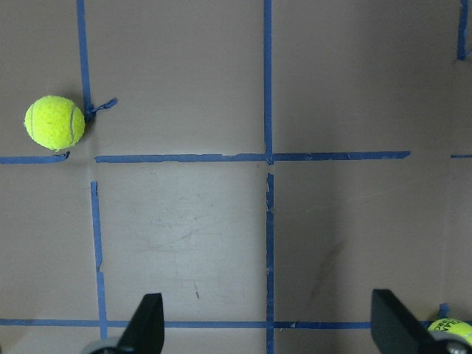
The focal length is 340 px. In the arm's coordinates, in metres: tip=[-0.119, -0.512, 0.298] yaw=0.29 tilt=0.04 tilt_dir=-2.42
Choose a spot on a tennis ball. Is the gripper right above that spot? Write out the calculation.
Tennis ball: at (54, 122)
Spot straight below the gripper: (255, 193)
Gap right in the image: about -0.237 m
Gap up in the image: about 0.096 m
Image right, in the arm's axes = (cos(yaw), sin(yaw)) = (cos(0.29), sin(0.29)) = (0.958, 0.286)
Image up, in the arm's axes = (-sin(yaw), cos(yaw)) = (-0.286, 0.958)
Move = gap right * image right + gap up * image up = -0.237 * (0.958, 0.286) + 0.096 * (-0.286, 0.958) = (-0.255, 0.024) m
Goal = tip + move = (-0.119, -0.512) + (-0.255, 0.024) = (-0.374, -0.488) m
Distance to move = sqrt((-0.255)^2 + 0.024^2) = 0.256 m
Lined up (within 0.02 m)? 0.256 >= 0.02, so no
